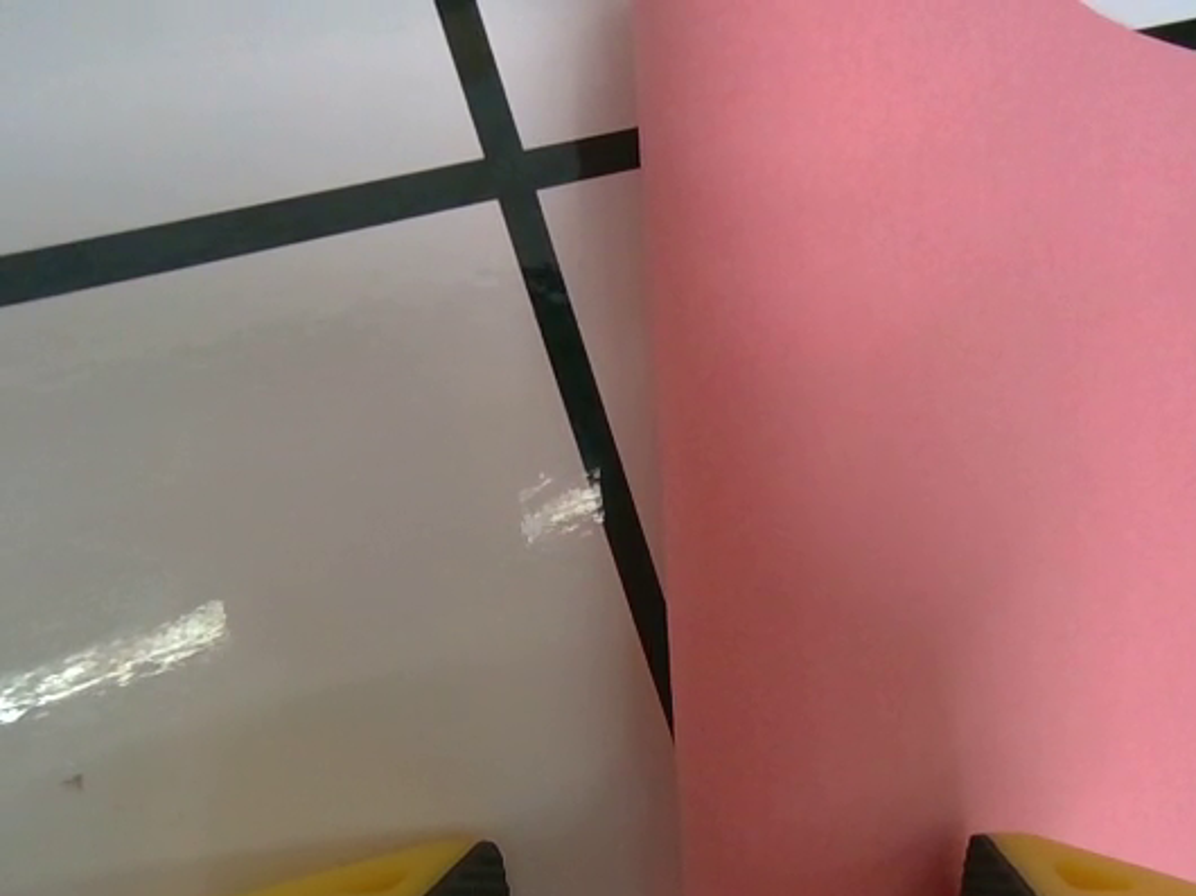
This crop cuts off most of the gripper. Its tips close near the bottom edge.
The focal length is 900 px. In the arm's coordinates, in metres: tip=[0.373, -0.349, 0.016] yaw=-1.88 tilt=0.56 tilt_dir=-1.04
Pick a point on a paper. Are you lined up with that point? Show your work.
Paper: at (948, 497)
Where the gripper would land: (716, 857)
Offset right in the image ≈ 0.028 m
Offset up in the image ≈ 0.039 m
Image right, in the arm's axes = (cos(yaw), sin(yaw)) = (cos(-1.88), sin(-1.88)) = (-0.304, -0.953)
Image up, in the arm's axes = (-sin(yaw), cos(yaw)) = (0.953, -0.304)
Move = offset right × image right + offset up × image up = 0.028 × (-0.304, -0.953) + 0.039 × (0.953, -0.304) = (0.029, -0.039) m
New position = tip + move = (0.373, -0.349) + (0.029, -0.039) = (0.402, -0.388) m
Length of the move = √(0.029² + (-0.039)²) = 0.049 m
Lined up (within 0.02 m)? 0.049 ≥ 0.02, so no
